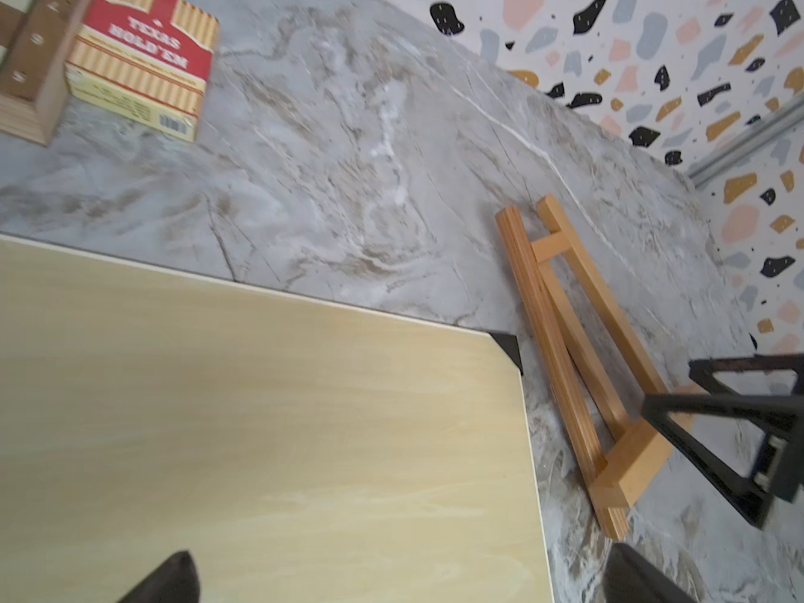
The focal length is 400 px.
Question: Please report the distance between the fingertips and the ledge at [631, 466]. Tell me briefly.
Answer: 29.0 cm in a straight line.

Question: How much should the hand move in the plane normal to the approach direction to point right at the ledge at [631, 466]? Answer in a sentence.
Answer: The gripper should go 17.9 cm to the right and 14.1 cm down.

